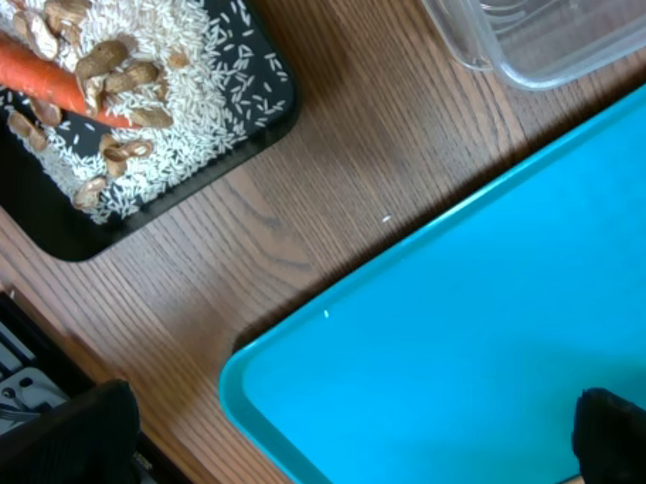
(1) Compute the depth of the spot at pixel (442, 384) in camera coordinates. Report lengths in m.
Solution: 0.344 m
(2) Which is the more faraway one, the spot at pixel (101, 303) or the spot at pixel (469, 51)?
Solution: the spot at pixel (101, 303)
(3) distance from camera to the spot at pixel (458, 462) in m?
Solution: 0.369 m
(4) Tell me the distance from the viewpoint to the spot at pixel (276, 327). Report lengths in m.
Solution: 0.330 m
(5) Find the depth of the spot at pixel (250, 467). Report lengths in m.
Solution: 0.393 m
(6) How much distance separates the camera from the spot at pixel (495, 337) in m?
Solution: 0.326 m
